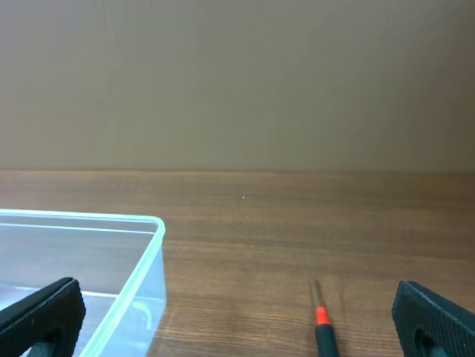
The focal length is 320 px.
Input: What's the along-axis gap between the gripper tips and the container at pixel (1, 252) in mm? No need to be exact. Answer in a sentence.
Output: The container lies ahead of the gripper tips, along the gripper axis, by 222 mm.
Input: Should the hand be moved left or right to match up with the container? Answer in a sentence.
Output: Compared with the jaws, the container is off to the left.
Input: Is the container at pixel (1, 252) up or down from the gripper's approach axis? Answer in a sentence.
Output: To aim directly at the container at pixel (1, 252), the end effector must shift, in its own frame, down.
